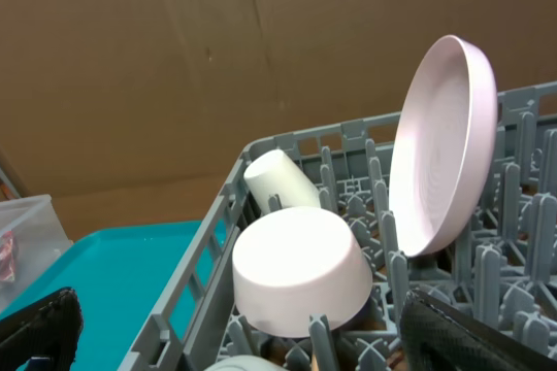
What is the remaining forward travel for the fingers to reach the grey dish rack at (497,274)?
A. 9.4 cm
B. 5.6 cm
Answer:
A
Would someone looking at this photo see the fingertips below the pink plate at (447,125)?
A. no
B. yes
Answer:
B
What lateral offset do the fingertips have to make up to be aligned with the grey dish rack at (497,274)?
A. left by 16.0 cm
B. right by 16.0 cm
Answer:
B
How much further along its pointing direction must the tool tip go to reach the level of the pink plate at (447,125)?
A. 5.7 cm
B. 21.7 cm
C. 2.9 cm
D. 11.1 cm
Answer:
B
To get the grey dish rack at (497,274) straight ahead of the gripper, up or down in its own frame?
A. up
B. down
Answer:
B
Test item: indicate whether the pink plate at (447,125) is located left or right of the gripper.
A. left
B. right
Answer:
B
